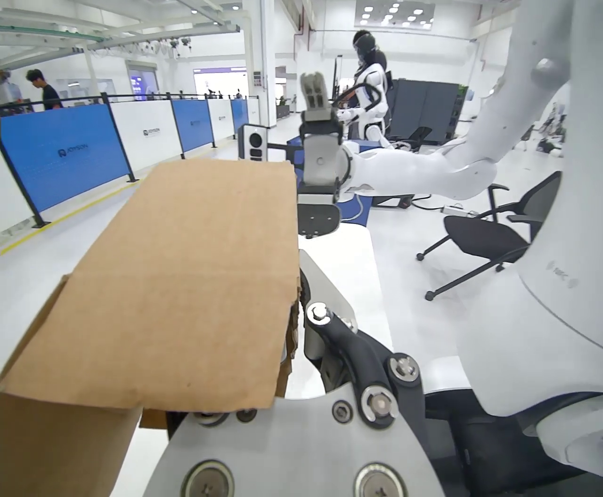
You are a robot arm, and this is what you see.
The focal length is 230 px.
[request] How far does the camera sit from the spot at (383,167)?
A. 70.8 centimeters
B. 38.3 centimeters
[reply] B
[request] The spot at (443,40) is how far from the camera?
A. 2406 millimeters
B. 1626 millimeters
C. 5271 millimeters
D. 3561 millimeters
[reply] C
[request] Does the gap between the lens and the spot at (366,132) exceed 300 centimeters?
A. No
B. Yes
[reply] A
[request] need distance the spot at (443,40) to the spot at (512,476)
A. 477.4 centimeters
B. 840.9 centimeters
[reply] B
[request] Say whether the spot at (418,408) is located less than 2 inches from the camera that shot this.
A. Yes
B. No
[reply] B
